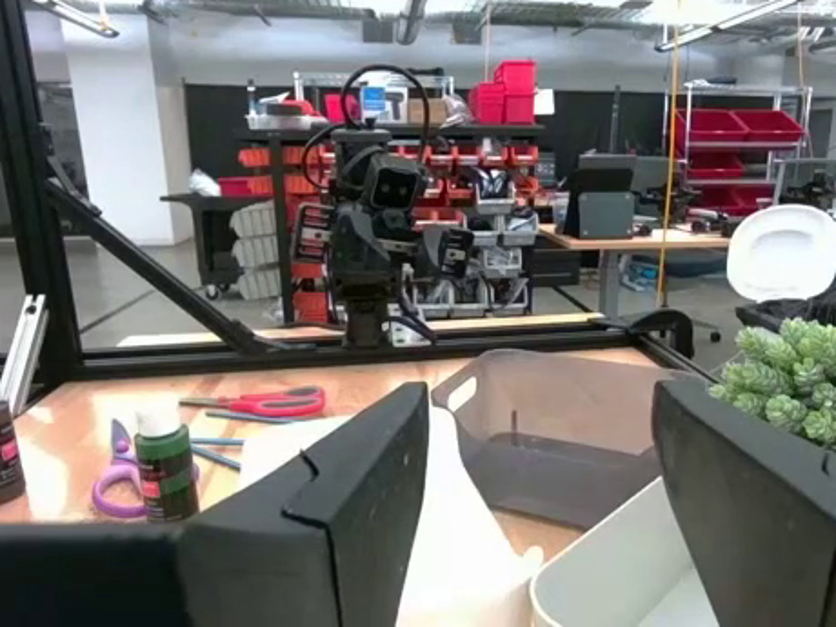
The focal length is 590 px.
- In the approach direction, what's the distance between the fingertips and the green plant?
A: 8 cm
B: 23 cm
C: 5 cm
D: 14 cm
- B
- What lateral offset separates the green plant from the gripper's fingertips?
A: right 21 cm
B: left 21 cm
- A
